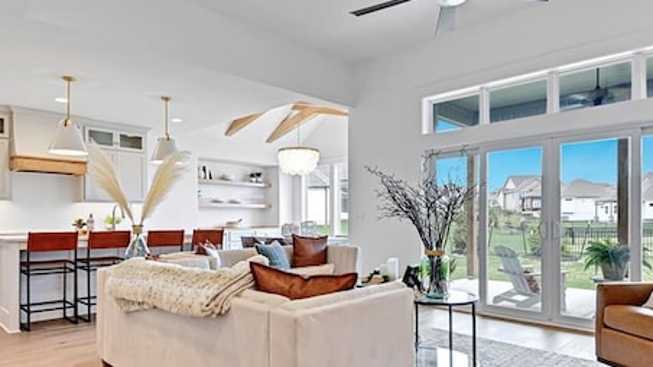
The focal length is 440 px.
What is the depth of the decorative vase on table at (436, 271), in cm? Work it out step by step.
Edges: (437, 249), (436, 299)
Physical size ≈ 36.9 cm
Size in pixels = √((437 − 436)² + (299 − 249)²) = 50 px
Depth = focal length × physical size ÷ size in pixels = 440 × 36.9 ÷ 50 = 324.7 cm
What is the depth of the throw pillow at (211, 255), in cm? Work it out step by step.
Edges: (206, 241), (218, 269)
Physical size ≈ 29.0 cm
Size in pixels = √((218 − 206)² + (269 − 241)²) = 30 px
Depth = focal length × physical size ÷ size in pixels = 440 × 29.0 ÷ 30 = 425.3 cm
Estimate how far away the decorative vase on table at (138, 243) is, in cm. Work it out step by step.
Edges: (137, 225), (137, 257)
Physical size ≈ 24.7 cm
Size in pixels = 257 − 225 = 32 px
Depth = focal length × physical size ÷ size in pixels = 440 × 24.7 ÷ 32 = 339.6 cm
